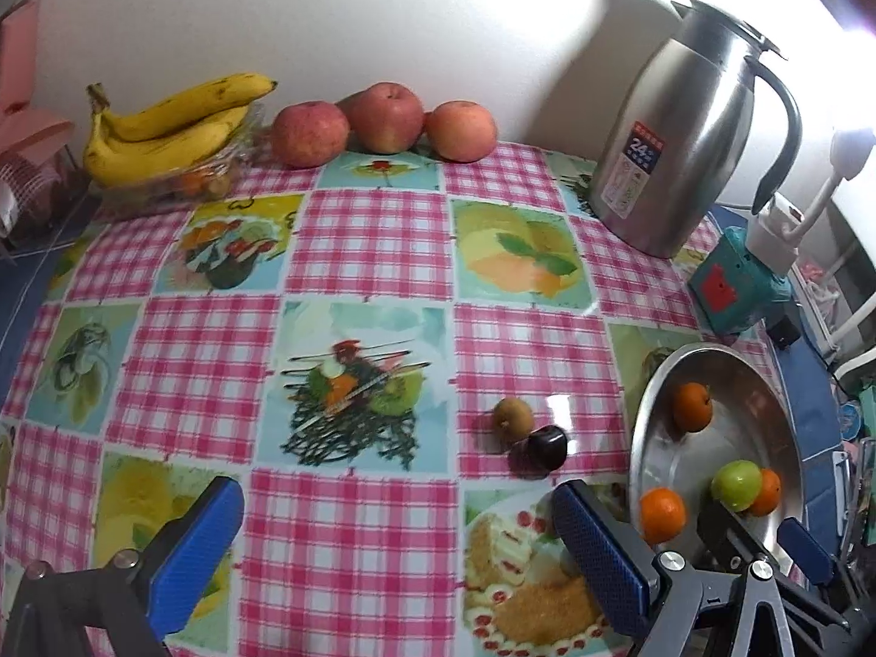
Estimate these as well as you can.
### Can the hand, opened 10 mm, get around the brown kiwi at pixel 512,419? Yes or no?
No

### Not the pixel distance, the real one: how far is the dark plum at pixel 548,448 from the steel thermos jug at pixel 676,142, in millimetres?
281 mm

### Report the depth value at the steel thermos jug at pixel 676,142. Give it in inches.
8.1 in

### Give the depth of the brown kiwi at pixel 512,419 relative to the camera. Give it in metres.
0.207 m

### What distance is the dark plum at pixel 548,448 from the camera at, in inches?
8.0 in

